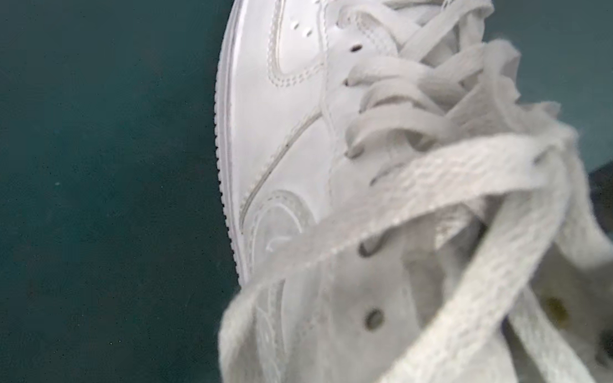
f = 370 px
Estimate, in the real 3D scene, the distance from the spot at (373, 29) to the spot at (10, 299). Reply in plain English. Looks like 16.1 centimetres.
Distance of the spot at (170, 37) from the lens? Reply in plain English. 16.7 centimetres or so.
I want to know how far the spot at (27, 174) is from the camera. Reply in plain English. Estimated at 14.4 centimetres.
The spot at (104, 84) further away than the spot at (373, 29)? Yes.
what depth is the spot at (174, 298) at
Reply in plain English. I'd say 14.8 centimetres.
Is the spot at (10, 299) less than 21 centimetres out from the lens? Yes.
I want to know how far the spot at (127, 310) is from the camera. Reply in plain English. Around 14.3 centimetres.
